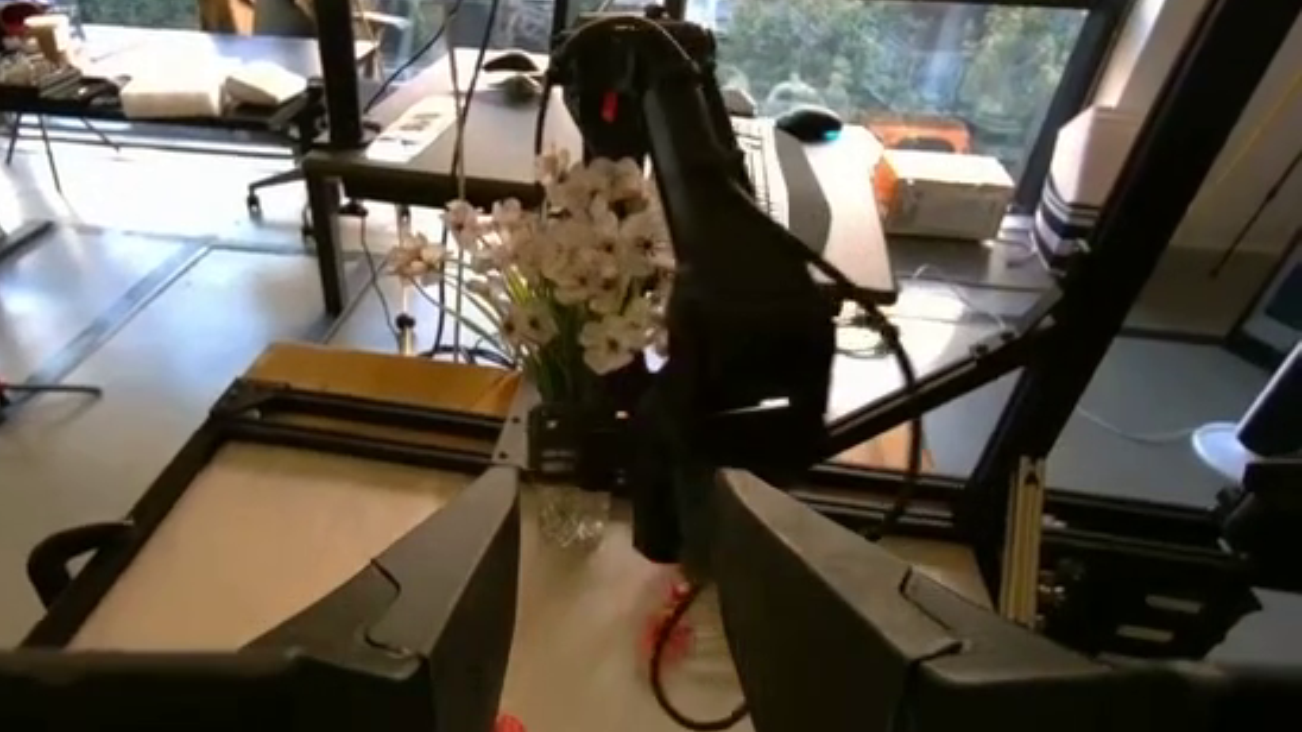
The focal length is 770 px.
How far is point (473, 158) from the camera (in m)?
1.029
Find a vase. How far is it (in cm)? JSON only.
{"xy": [571, 507], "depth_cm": 66.5}
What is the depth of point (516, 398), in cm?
82.9
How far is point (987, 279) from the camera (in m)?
2.978
